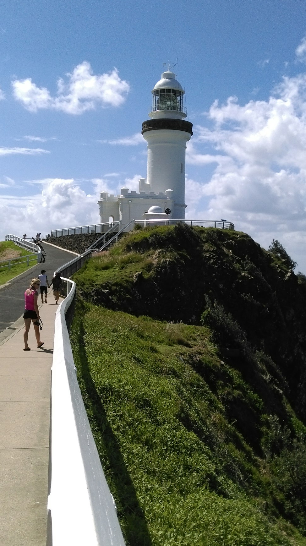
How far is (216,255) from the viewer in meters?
29.1

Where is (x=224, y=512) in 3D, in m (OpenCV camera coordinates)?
(0.82, 2.76, 5.76)

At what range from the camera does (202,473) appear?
687 centimetres

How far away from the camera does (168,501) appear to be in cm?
541

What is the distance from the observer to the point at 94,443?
8.09 feet

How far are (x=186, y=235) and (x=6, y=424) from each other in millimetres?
23795

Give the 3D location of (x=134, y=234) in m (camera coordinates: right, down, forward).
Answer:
(-1.05, -2.23, 29.20)

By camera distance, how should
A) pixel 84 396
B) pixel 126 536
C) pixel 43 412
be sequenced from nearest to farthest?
pixel 126 536 → pixel 43 412 → pixel 84 396

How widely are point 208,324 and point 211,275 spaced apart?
553 cm

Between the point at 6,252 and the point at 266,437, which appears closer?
the point at 266,437

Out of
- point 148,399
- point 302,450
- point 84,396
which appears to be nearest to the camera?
point 84,396

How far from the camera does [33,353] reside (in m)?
10.4

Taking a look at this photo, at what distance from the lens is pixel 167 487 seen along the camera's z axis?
5.90 metres

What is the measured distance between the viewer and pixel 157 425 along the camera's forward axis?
791 centimetres

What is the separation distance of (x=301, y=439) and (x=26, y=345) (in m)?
9.13

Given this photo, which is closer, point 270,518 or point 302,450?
point 270,518

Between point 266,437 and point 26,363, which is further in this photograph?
point 266,437

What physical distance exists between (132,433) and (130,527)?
268 centimetres

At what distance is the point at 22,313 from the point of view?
16.4m

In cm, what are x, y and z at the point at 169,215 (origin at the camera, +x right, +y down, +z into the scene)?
(129, -454, 3954)

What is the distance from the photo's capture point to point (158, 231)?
1125 inches

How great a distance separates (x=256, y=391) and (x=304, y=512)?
740 cm

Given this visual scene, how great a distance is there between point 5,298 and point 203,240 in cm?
1377
